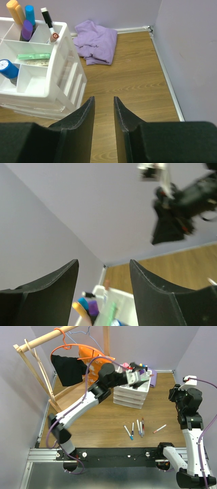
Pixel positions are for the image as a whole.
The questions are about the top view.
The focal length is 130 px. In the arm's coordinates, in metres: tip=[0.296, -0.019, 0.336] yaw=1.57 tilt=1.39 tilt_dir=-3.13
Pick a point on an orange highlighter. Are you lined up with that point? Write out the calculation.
Orange highlighter: pixel (14, 10)
Where the gripper would land if lowered straight down: (111, 137)
Offset right in the image ≈ -0.174 m
Offset up in the image ≈ 0.187 m
Image right, in the arm's axes = (cos(yaw), sin(yaw)) = (cos(1.57), sin(1.57)) = (0.001, 1.000)
Image up, in the arm's axes = (-sin(yaw), cos(yaw)) = (-1.000, 0.001)
Move = offset right · image right + offset up · image up = -0.174 · (0.001, 1.000) + 0.187 · (-1.000, 0.001) = (-0.187, -0.174) m
New position = tip + move = (0.296, -0.019) + (-0.187, -0.174) = (0.109, -0.193) m
Distance to move = √((-0.187)² + (-0.174)²) = 0.255 m
Lined up (within 0.02 m)? 0.255 ≥ 0.02, so no
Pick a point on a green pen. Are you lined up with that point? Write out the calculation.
Green pen: pixel (34, 56)
Where the gripper would land if lowered straight down: (111, 137)
Offset right in the image ≈ -0.167 m
Offset up in the image ≈ 0.142 m
Image right, in the arm's axes = (cos(yaw), sin(yaw)) = (cos(1.57), sin(1.57)) = (0.001, 1.000)
Image up, in the arm's axes = (-sin(yaw), cos(yaw)) = (-1.000, 0.001)
Move = offset right · image right + offset up · image up = -0.167 · (0.001, 1.000) + 0.142 · (-1.000, 0.001) = (-0.142, -0.167) m
New position = tip + move = (0.296, -0.019) + (-0.142, -0.167) = (0.154, -0.186) m
Distance to move = √((-0.142)² + (-0.167)²) = 0.219 m
Lined up (within 0.02 m)? 0.219 ≥ 0.02, so no
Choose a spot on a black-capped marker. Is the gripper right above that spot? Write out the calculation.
Black-capped marker: pixel (48, 20)
Where the gripper would land if lowered straight down: (111, 137)
Offset right in the image ≈ -0.130 m
Offset up in the image ≈ 0.204 m
Image right, in the arm's axes = (cos(yaw), sin(yaw)) = (cos(1.57), sin(1.57)) = (0.001, 1.000)
Image up, in the arm's axes = (-sin(yaw), cos(yaw)) = (-1.000, 0.001)
Move = offset right · image right + offset up · image up = -0.130 · (0.001, 1.000) + 0.204 · (-1.000, 0.001) = (-0.204, -0.130) m
New position = tip + move = (0.296, -0.019) + (-0.204, -0.130) = (0.092, -0.149) m
Distance to move = √((-0.204)² + (-0.130)²) = 0.242 m
Lined up (within 0.02 m)? 0.242 ≥ 0.02, so no
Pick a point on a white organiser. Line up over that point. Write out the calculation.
White organiser: pixel (67, 84)
Where the gripper would land if lowered straight down: (111, 137)
Offset right in the image ≈ -0.112 m
Offset up in the image ≈ 0.115 m
Image right, in the arm's axes = (cos(yaw), sin(yaw)) = (cos(1.57), sin(1.57)) = (0.001, 1.000)
Image up, in the arm's axes = (-sin(yaw), cos(yaw)) = (-1.000, 0.001)
Move = offset right · image right + offset up · image up = -0.112 · (0.001, 1.000) + 0.115 · (-1.000, 0.001) = (-0.115, -0.112) m
New position = tip + move = (0.296, -0.019) + (-0.115, -0.112) = (0.181, -0.131) m
Distance to move = √((-0.115)² + (-0.112)²) = 0.161 m
Already lined up (within 0.02 m)? 0.161 ≥ 0.02, so no
